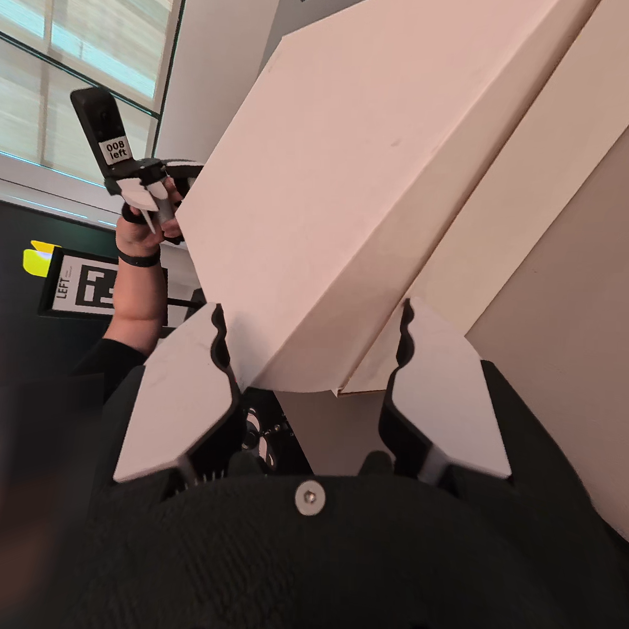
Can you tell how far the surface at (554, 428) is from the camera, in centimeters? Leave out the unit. 16.3
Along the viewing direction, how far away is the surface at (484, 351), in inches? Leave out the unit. 7.8
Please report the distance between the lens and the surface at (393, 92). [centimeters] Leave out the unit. 12.6
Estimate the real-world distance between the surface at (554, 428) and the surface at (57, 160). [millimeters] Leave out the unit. 3202
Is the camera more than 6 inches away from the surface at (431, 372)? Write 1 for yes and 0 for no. 0
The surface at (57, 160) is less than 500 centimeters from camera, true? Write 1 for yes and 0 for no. 1
